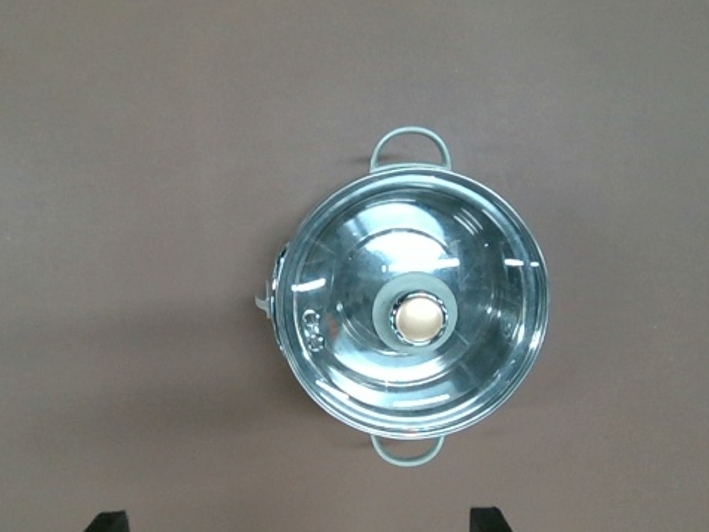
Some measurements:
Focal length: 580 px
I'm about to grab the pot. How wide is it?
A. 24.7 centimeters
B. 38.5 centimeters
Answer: A. 24.7 centimeters
